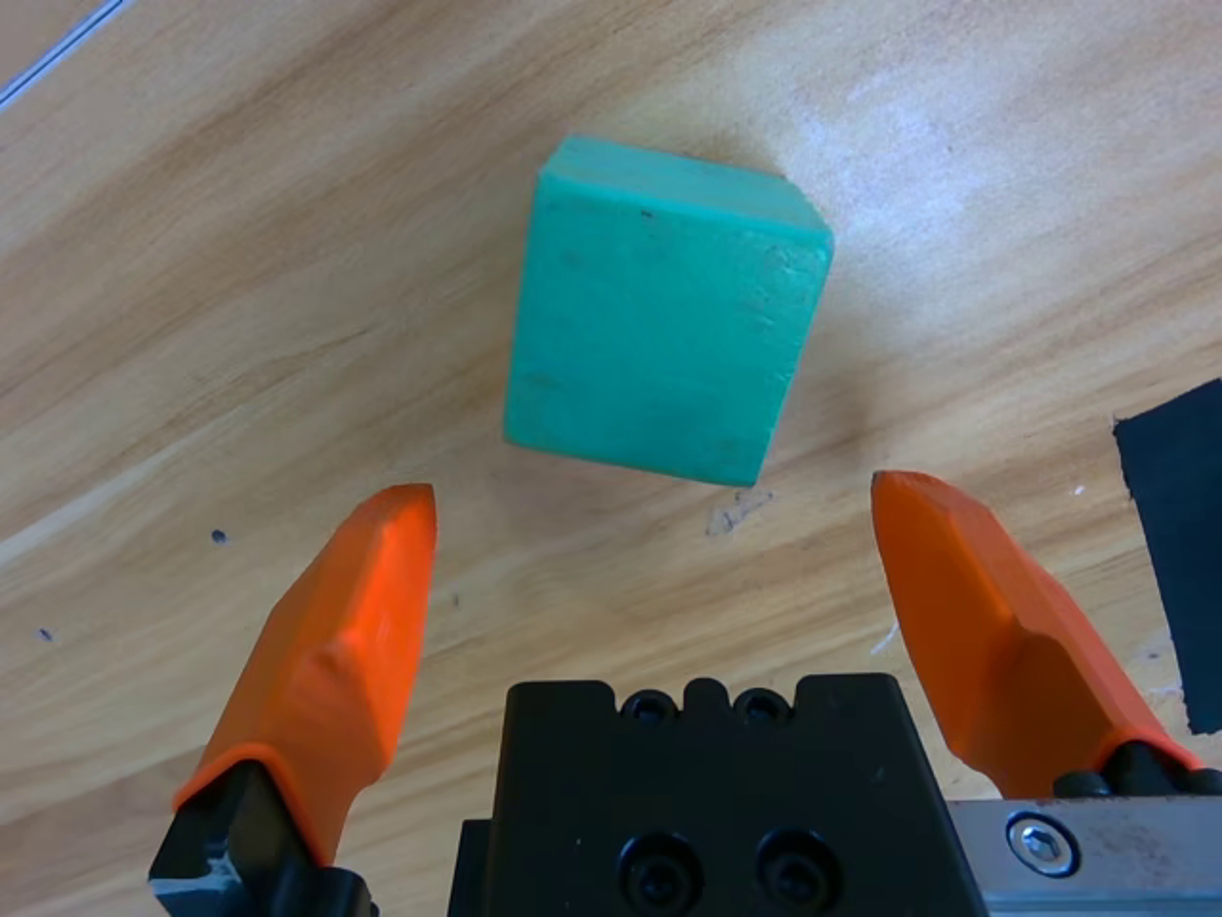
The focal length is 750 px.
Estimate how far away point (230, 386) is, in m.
0.158
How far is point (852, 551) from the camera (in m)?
0.170
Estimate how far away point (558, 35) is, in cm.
12.2
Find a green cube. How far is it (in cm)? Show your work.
Pixel: (667, 316)
Edge pixels: (521, 286), (806, 340)
Size in pixels = √((806 - 521)² + (340 - 286)²) = 290 px
Real size ≈ 4.0 cm
Depth = focal length · real size / size in pixels = 750 · 4.0 / 290 = 10.3 cm
